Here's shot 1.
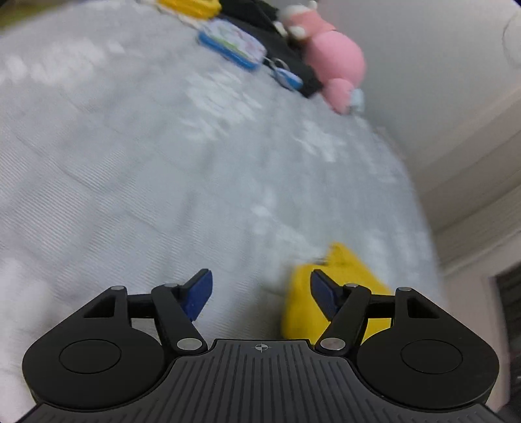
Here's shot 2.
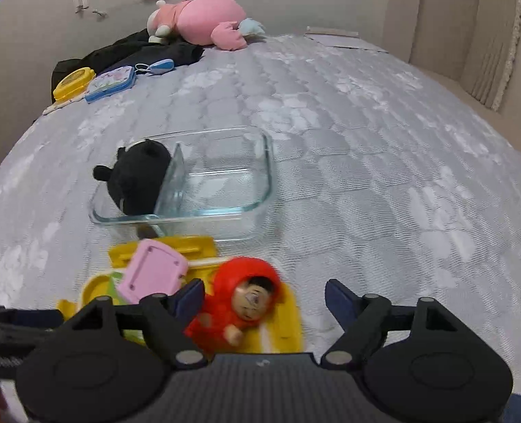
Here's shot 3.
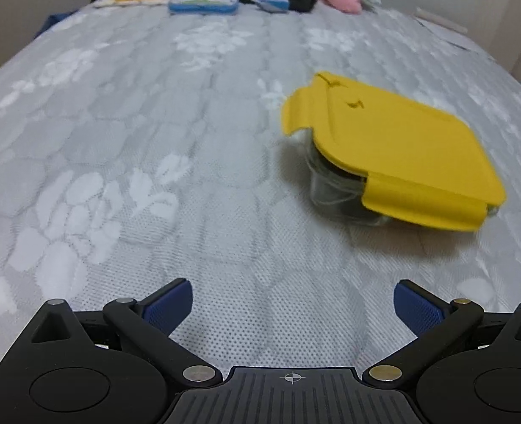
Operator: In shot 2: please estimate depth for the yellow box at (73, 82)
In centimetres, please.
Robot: Approximately 55.9 centimetres.
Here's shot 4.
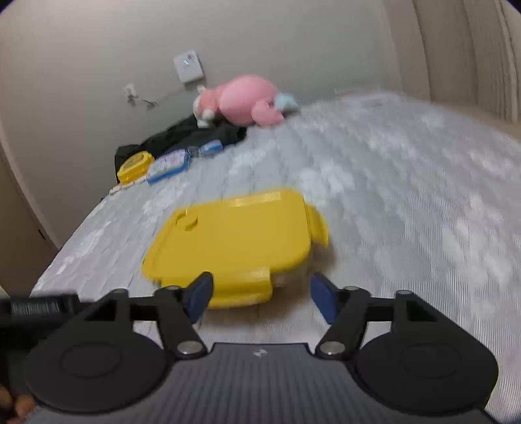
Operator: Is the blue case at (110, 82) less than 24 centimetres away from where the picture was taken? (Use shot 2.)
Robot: nope
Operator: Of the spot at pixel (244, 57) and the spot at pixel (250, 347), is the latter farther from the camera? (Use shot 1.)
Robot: nope
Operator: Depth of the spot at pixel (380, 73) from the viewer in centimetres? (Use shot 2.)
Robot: It's roughly 60.8 centimetres from the lens.
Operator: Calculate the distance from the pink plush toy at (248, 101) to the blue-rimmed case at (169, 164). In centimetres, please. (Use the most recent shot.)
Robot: Around 41.6 centimetres, point to point.
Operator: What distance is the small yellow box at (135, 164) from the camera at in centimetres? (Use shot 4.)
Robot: It's roughly 80.6 centimetres from the lens.
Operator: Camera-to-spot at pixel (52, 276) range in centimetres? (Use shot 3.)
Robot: Around 18.8 centimetres.
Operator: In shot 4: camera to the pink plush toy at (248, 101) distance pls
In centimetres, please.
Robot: It's roughly 88.4 centimetres from the lens.
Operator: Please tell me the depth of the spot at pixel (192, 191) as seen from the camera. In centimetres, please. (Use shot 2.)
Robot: Looks like 29.5 centimetres.
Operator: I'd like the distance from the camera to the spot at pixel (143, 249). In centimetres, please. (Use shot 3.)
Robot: Somewhere near 21.6 centimetres.
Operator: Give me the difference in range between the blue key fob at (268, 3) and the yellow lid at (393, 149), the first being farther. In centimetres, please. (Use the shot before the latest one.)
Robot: It's 36.7 centimetres deeper.
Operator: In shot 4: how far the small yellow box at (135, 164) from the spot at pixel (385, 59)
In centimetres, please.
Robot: Best guess: 133.4 centimetres.
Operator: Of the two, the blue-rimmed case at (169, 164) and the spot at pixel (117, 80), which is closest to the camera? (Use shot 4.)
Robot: The blue-rimmed case at (169, 164) is closer to the camera.
